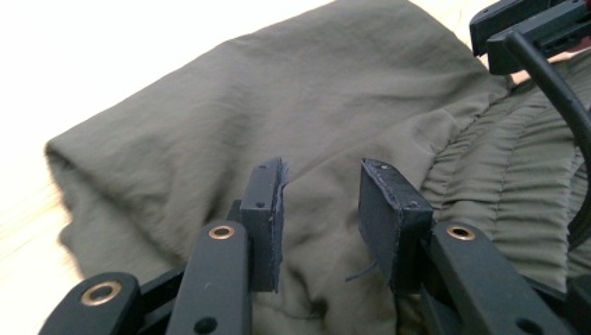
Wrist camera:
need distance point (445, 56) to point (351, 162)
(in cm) 12.1 cm
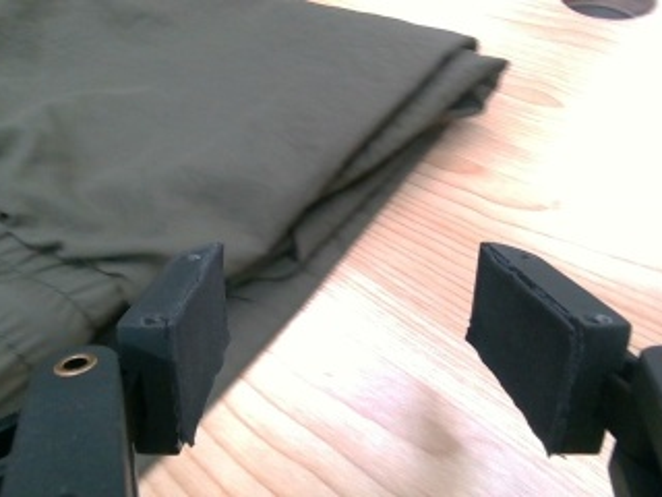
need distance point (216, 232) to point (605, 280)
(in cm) 13.2 cm
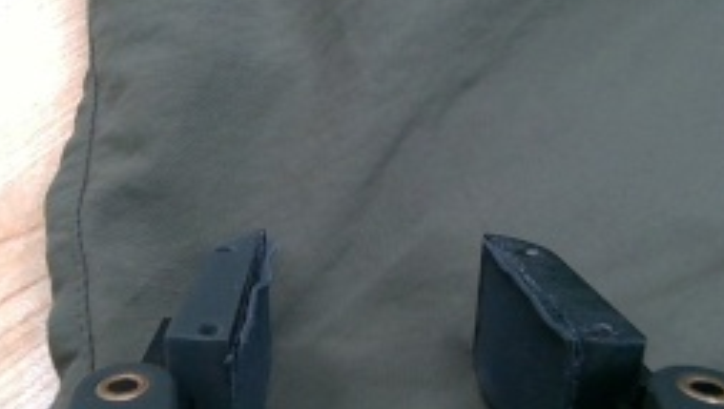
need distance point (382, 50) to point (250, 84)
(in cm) 2.9 cm
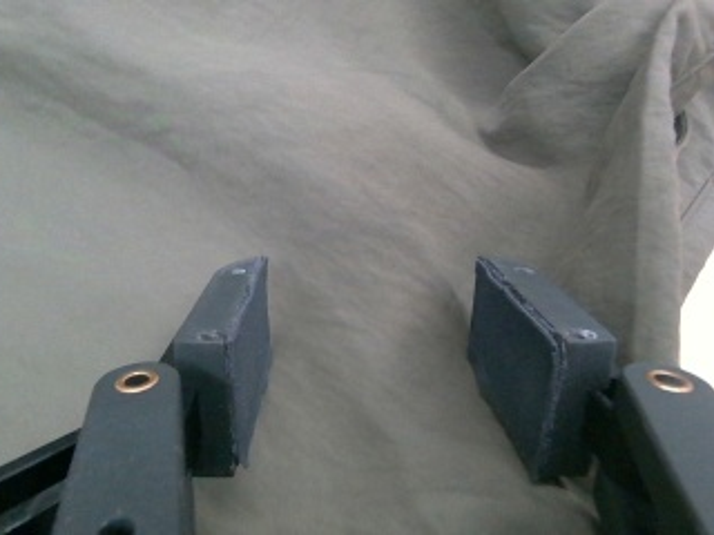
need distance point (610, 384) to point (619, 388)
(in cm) 0.4 cm
